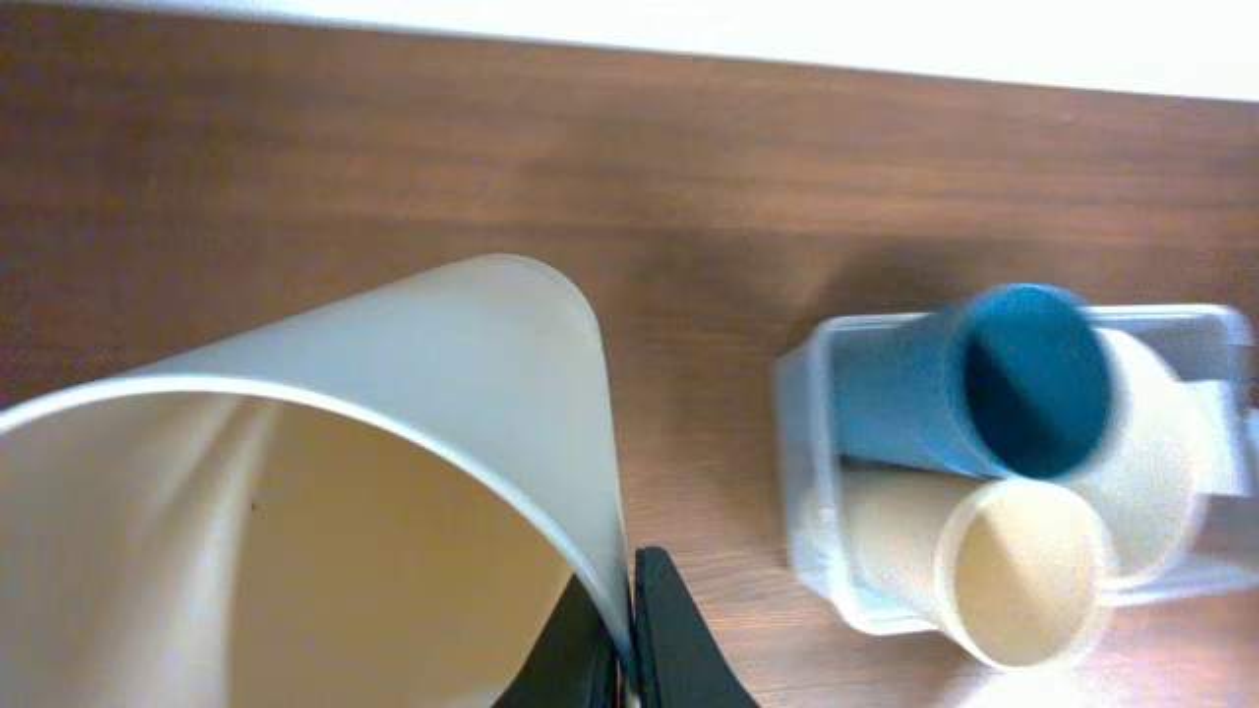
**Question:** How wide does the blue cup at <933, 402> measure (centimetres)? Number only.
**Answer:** 8.0

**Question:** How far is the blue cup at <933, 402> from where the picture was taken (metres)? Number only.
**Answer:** 0.291

